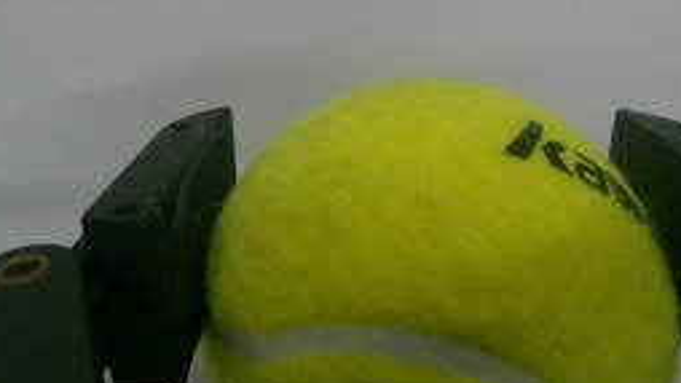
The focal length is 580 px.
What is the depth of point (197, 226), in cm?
8.0
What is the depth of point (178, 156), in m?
0.08
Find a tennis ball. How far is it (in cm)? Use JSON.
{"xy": [443, 325], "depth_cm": 5.7}
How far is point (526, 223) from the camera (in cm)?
6.1
